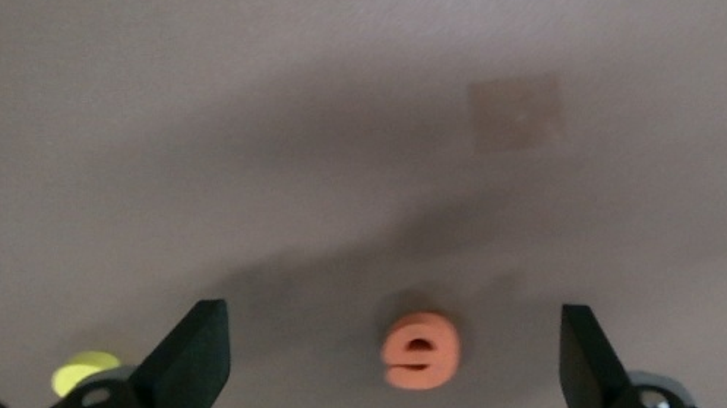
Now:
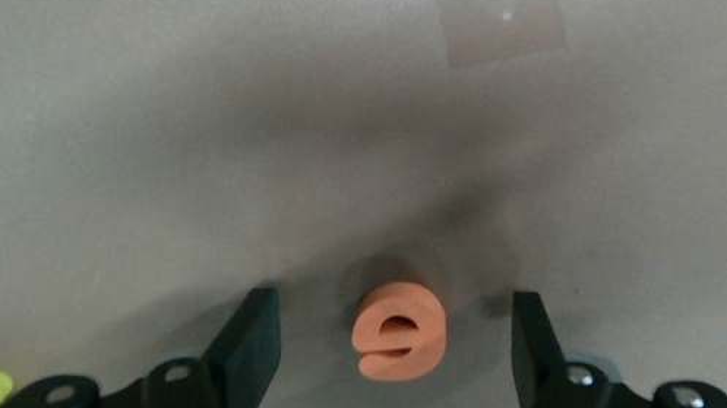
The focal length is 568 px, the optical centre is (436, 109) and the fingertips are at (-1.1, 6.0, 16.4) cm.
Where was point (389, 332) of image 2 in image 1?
[412, 350]
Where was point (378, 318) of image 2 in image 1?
[404, 338]
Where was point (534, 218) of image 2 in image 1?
[548, 263]
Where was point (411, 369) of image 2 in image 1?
[428, 380]
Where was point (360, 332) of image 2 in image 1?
[389, 348]
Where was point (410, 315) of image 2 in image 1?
[430, 339]
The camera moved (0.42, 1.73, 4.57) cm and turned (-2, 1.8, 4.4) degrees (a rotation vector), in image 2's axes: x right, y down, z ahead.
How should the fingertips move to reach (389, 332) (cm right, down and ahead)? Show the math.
In image 1: (412, 350)
Lens distortion: small
With the camera's turn undone = (412, 350) rotated by (2, -1.8, -4.4) degrees = (412, 329)
Shift in x = 412 − 389 = 23 px
Pixels from centre = 412 − 436 = -24 px
Depth = (focal length × move right − pixels from centre × move ahead) / shift = (568 × 0.42 − (-24) × 4.57) / 23 = (238.56 − (-109.68)) / 23 = 348.24 / 23 = 15.1 cm
Right of the camera = (x − centre x) × depth / focal length = (389 − 436) × 15.1 / 568 = -1.2 cm
Down from the camera = (y − centre y) × depth / focal length = (332 − 109) × 15.1 / 568 = 5.9 cm
Offset = (right, down, depth) − fingertips = (-1.2, 5.9, 15.1) − (-1.1, 6.0, 16.4) = (-0.1, -0.1, -1.3) cm
Is that point where the fingertips would close? yes
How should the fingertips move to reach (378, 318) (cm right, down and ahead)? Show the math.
In image 1: (404, 338)
Lens distortion: small
With the camera's turn undone = (404, 338) rotated by (2, -1.8, -4.4) degrees = (403, 318)
Shift in x = 403 − 378 = 25 px
Pixels from centre = 403 − 436 = -33 px
Depth = (focal length × move right − pixels from centre × move ahead) / shift = (568 × 0.42 − (-33) × 4.57) / 25 = (238.56 − (-150.81)) / 25 = 389.37 / 25 = 15.6 cm
Right of the camera = (x − centre x) × depth / focal length = (378 − 436) × 15.6 / 568 = -1.6 cm
Down from the camera = (y − centre y) × depth / focal length = (318 − 109) × 15.6 / 568 = 5.7 cm
Offset = (right, down, depth) − fingertips = (-1.6, 5.7, 15.6) − (-1.1, 6.0, 16.4) = (-0.5, -0.3, -0.8) cm
Is that point where the fingertips would close? yes
